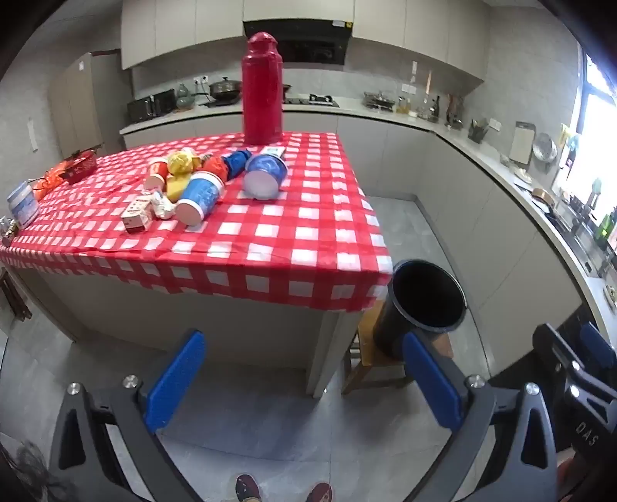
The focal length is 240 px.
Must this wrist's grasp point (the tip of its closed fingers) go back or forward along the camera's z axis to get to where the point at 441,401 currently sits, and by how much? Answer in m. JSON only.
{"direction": "back", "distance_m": 0.060}

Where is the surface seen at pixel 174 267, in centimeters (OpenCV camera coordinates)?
(-19.8, 0.7, 33.2)

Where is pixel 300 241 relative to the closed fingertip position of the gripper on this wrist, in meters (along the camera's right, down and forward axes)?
(-0.001, -0.067, 0.227)

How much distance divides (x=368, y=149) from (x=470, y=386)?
2.12 m

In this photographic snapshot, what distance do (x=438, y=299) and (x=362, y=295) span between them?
43.5 cm

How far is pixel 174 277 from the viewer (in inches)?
13.73

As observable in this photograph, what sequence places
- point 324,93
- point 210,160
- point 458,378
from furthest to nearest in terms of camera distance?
point 324,93 > point 210,160 > point 458,378

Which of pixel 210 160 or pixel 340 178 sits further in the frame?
pixel 340 178

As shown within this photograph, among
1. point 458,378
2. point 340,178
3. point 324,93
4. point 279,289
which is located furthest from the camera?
point 324,93

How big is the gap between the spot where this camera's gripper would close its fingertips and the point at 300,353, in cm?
86.3

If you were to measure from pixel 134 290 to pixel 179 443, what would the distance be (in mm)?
723

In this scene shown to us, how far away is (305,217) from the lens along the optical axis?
1.317ft

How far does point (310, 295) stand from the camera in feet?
1.16

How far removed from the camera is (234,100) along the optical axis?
1.74 m

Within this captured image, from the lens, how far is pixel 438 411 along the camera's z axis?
7.1 cm

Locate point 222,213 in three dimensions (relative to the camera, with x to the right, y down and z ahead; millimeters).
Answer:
(-143, -90, 406)

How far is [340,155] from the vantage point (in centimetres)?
63.1

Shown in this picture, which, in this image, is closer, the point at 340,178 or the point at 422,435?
the point at 340,178

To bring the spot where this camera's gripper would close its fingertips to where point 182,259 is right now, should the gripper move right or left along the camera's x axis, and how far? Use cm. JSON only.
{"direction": "left", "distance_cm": 18.1}

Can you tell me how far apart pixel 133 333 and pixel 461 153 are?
239.2 cm

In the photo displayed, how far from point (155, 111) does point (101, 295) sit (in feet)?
6.46

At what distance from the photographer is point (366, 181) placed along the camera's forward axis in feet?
6.80

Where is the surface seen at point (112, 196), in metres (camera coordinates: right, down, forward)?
(-0.525, -0.184, 0.478)

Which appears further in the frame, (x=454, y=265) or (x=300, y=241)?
(x=454, y=265)

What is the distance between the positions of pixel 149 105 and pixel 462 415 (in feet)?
8.87

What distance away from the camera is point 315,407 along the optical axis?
920mm

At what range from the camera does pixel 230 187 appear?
0.47 m
